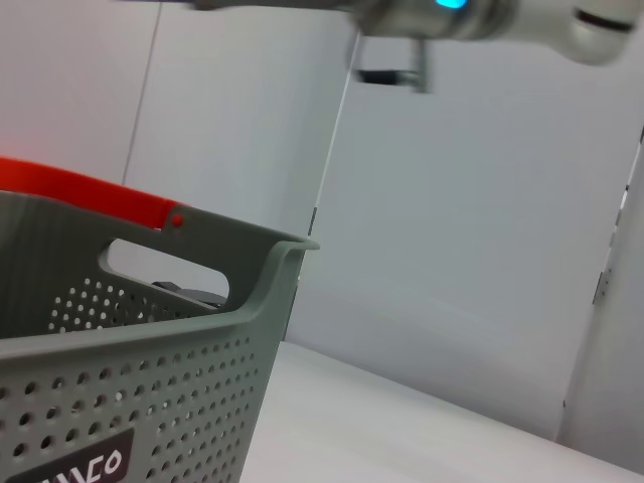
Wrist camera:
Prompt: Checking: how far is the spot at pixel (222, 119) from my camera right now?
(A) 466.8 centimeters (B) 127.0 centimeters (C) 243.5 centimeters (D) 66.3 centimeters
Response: D

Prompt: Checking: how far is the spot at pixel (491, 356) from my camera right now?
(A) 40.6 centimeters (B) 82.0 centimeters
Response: B

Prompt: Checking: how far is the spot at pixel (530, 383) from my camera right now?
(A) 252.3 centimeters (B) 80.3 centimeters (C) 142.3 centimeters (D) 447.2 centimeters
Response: B

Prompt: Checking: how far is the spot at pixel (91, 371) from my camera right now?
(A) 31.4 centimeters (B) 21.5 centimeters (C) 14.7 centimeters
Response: B

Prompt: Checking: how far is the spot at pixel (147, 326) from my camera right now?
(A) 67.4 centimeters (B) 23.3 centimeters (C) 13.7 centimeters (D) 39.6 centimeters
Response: B

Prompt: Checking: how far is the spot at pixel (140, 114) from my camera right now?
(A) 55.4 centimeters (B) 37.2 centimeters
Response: A

